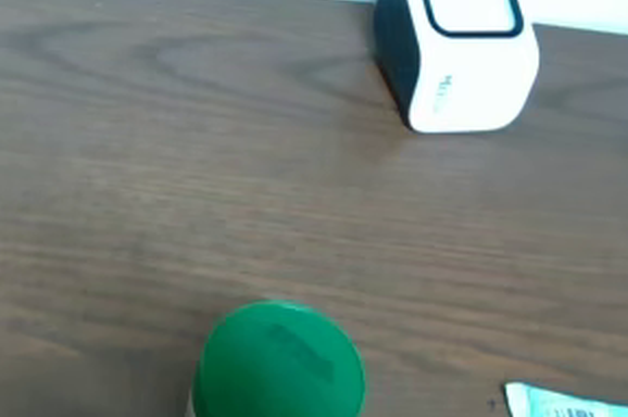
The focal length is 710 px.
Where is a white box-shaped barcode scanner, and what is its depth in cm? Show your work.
Position in the image: (455, 35)
Edge pixels: (374, 32), (531, 32)
Size in the image = 531 - 374 = 157 px
Actual size ~ 10.9 cm
Depth = focal length * actual size / size in the image = 710 * 10.9 / 157 = 49.3 cm
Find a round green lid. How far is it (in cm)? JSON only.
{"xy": [281, 374], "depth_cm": 27.0}
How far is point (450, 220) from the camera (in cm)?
45.2
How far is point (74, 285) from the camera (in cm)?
38.2
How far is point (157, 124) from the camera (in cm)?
46.4
